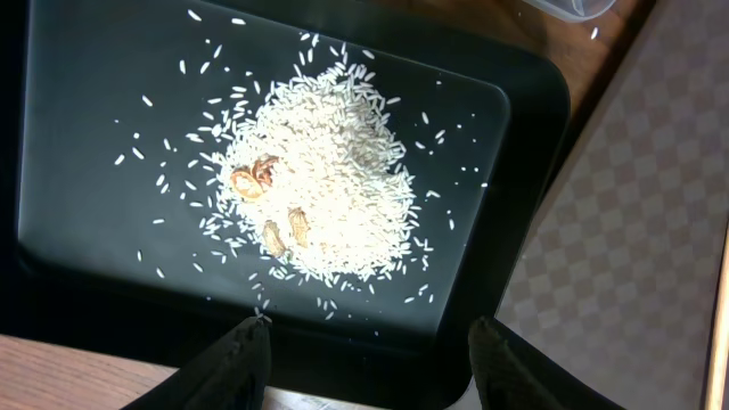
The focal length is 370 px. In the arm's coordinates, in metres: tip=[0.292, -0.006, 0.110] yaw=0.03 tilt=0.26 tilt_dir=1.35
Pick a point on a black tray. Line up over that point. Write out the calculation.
Black tray: pixel (92, 301)
Where the gripper would land: (353, 226)
Error right in the picture ≈ -0.146 m
Error up in the picture ≈ -0.044 m
Picture right, in the arm's axes = (cos(yaw), sin(yaw)) = (cos(0.03), sin(0.03)) = (1.000, 0.030)
Picture up, in the arm's axes = (-sin(yaw), cos(yaw)) = (-0.030, 1.000)
Move = error right × picture right + error up × picture up = -0.146 × (1.000, 0.030) + (-0.044) × (-0.030, 1.000) = (-0.145, -0.048) m
New position = tip + move = (0.292, -0.006) + (-0.145, -0.048) = (0.147, -0.054) m
Distance to move = √((-0.145)² + (-0.048)²) = 0.153 m
Lined up before the move (within 0.02 m)? 0.153 ≥ 0.02, so no
